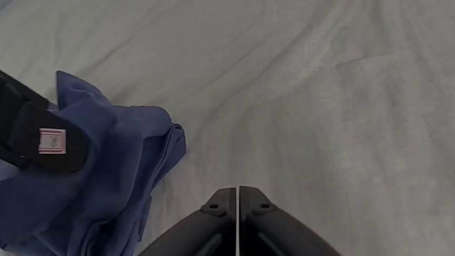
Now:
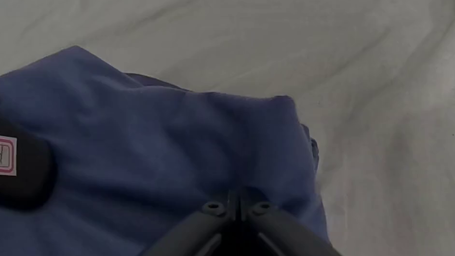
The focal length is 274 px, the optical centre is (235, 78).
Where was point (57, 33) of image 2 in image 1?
[45, 78]
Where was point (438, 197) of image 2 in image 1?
[258, 154]
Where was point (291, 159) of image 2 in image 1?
[160, 138]
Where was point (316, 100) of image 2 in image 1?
[196, 102]
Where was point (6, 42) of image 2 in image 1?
hidden
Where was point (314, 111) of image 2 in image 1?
[193, 109]
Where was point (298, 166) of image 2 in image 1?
[164, 141]
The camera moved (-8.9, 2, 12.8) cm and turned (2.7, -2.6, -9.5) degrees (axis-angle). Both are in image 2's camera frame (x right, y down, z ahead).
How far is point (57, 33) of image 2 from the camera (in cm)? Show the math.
Match in image 1: (45, 78)
Lens distortion: too large to triangulate
Depth by eye ~ 28.9 cm
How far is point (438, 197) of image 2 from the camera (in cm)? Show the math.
Match in image 1: (258, 154)
Lens distortion: too large to triangulate
Depth by eye ~ 11.1 cm
